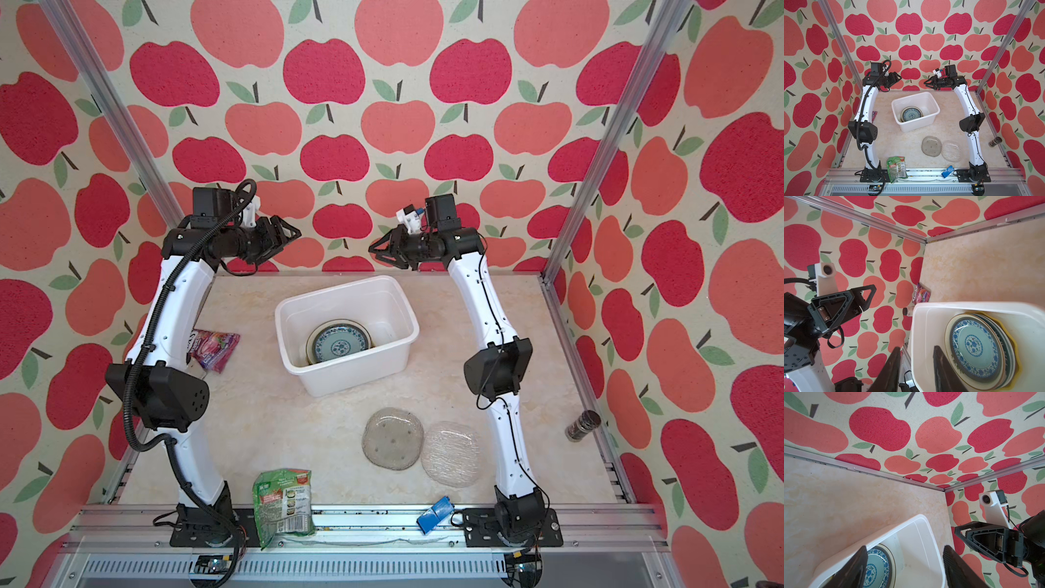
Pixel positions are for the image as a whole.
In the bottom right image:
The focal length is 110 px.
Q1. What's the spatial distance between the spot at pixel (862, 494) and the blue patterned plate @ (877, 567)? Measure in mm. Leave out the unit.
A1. 239

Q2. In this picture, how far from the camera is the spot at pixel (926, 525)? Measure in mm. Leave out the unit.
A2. 387

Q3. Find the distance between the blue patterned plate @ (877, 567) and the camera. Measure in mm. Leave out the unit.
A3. 343

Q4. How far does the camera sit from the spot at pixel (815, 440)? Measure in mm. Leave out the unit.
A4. 306

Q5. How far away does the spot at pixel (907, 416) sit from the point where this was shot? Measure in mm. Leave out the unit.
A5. 295

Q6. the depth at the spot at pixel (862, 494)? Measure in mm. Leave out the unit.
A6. 417

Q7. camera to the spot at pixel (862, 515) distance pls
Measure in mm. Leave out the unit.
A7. 396

